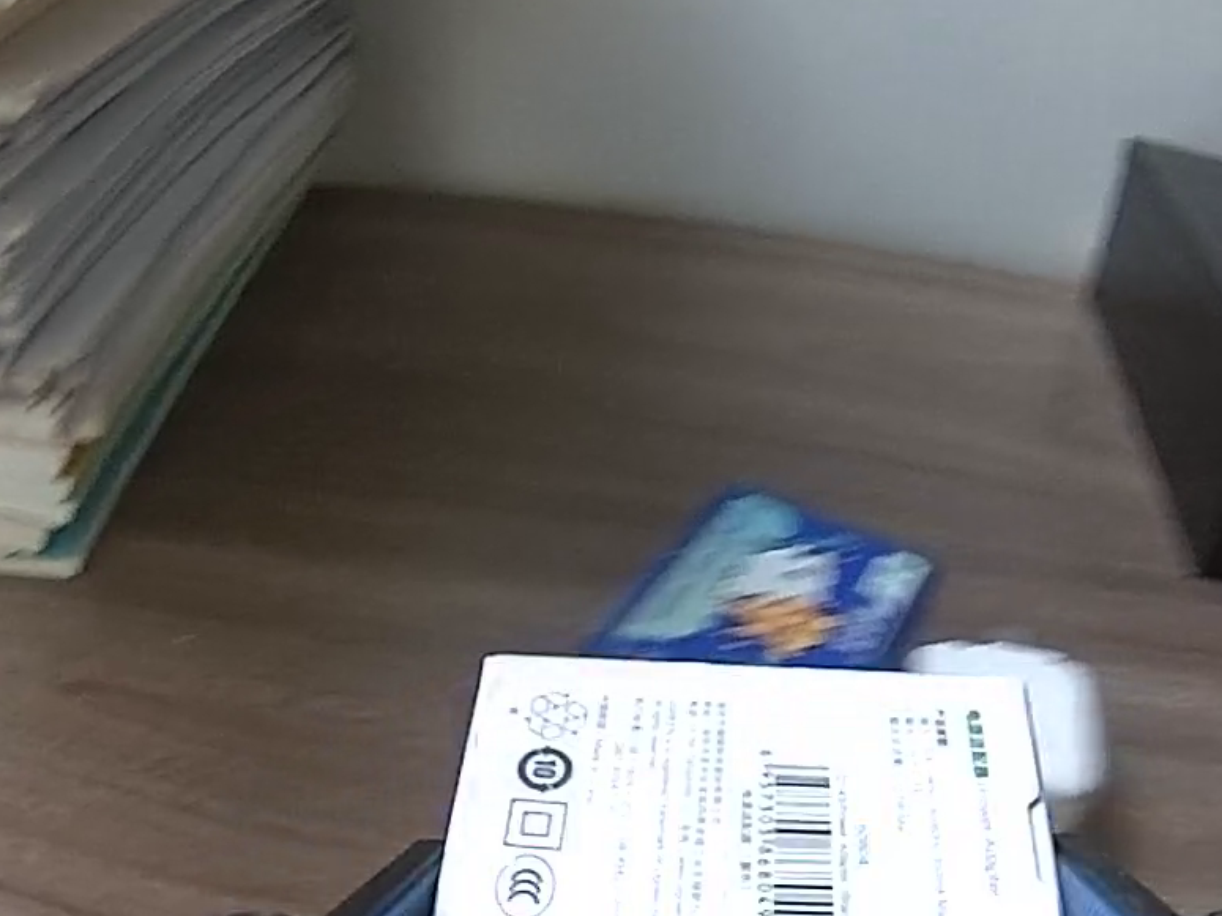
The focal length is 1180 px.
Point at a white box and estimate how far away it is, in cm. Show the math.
Location: (716, 893)
Edge pixels: (441, 881), (1058, 910)
Size in the image = sqrt((1058 - 441)^2 + (910 - 881)^2) = 618 px
Physical size ≈ 7.2 cm
Depth = focal length * physical size / size in the image = 1180 * 7.2 / 618 = 13.7 cm
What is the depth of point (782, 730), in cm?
14.8
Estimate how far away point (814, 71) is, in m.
0.46
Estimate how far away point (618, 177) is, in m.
0.50
